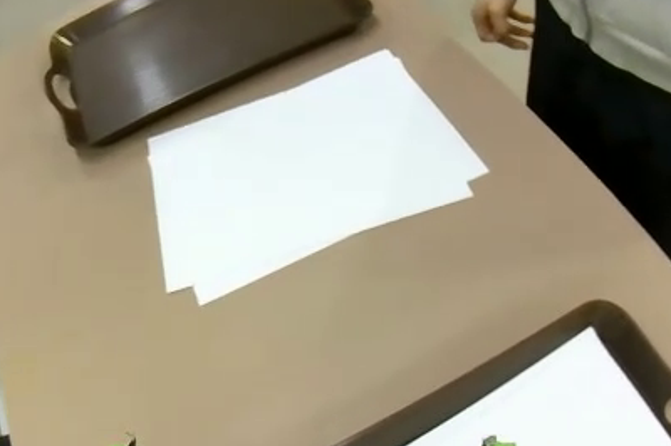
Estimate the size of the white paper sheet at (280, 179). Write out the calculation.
Real size: about 31.1 cm
Edges: (159, 228), (442, 114)
Size in the image = sqrt((442 - 159)^2 + (228 - 114)^2) = 305 px
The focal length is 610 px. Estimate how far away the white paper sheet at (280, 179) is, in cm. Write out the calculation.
Depth = focal length * real size / size in the image = 610 * 31.1 / 305 = 62.2 cm
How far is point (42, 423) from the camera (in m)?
0.510
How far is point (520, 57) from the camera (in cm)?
184.0
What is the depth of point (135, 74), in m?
0.723
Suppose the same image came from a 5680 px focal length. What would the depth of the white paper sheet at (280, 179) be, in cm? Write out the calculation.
Depth = focal length * real size / size in the image = 5680 * 31.1 / 305 = 579.2 cm
